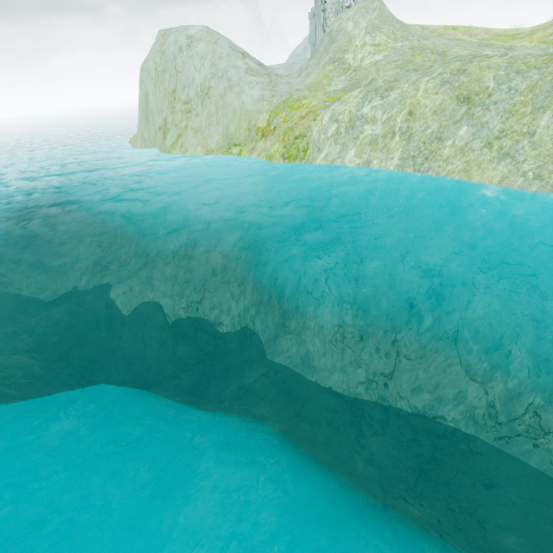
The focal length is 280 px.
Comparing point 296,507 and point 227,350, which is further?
point 227,350

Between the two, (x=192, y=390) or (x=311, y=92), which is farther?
(x=311, y=92)

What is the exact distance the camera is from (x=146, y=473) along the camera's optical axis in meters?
4.80

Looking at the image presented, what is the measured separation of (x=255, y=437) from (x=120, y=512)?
2852 millimetres

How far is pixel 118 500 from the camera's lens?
427 centimetres

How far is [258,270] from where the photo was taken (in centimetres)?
1394

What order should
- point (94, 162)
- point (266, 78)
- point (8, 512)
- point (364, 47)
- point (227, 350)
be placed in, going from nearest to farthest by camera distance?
1. point (8, 512)
2. point (227, 350)
3. point (364, 47)
4. point (266, 78)
5. point (94, 162)

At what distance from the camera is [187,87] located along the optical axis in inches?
876

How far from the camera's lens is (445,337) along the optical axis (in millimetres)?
9586

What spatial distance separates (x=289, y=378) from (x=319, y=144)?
12.4m

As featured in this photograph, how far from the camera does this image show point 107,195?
24.3 meters

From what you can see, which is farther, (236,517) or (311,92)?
(311,92)

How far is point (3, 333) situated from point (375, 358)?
21780 mm

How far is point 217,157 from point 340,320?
50.0 ft

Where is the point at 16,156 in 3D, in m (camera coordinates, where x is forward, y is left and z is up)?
(48.28, 45.34, 20.90)

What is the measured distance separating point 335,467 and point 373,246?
7975mm

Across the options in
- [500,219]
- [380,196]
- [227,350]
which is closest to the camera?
[500,219]

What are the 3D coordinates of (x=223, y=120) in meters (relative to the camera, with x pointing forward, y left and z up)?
(20.09, 3.86, 11.33)

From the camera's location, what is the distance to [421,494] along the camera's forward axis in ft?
26.9

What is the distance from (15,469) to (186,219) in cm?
1570

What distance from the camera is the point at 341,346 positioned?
36.2ft

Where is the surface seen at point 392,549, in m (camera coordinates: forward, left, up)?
(4.31, -1.81, -4.25)

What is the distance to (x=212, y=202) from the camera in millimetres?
18281
